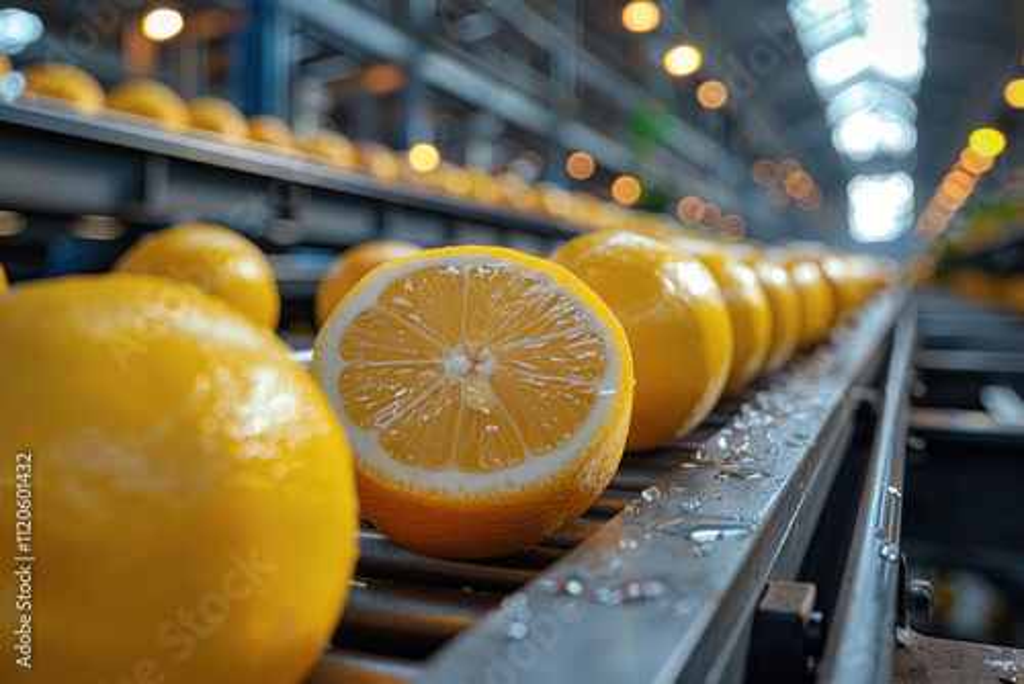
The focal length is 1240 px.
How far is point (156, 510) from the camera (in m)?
0.19
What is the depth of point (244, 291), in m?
0.52
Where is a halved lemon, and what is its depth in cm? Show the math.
Location: (478, 396)
Edge pixels: (392, 261), (560, 527)
Apparent size = √((560 - 392)² + (527 - 261)²) = 315 px
Physical size ≈ 7.0 cm
Distance from the camera = focal length · physical size / apparent size = 1240 · 7.0 / 315 = 27.6 cm
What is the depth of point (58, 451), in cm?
19.4
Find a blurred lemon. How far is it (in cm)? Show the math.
Location: (660, 328)
Edge pixels: (619, 232), (699, 422)
Apparent size = √((699 - 619)² + (422 - 232)²) = 206 px
Physical size ≈ 6.0 cm
Distance from the camera = focal length · physical size / apparent size = 1240 · 6.0 / 206 = 36.1 cm
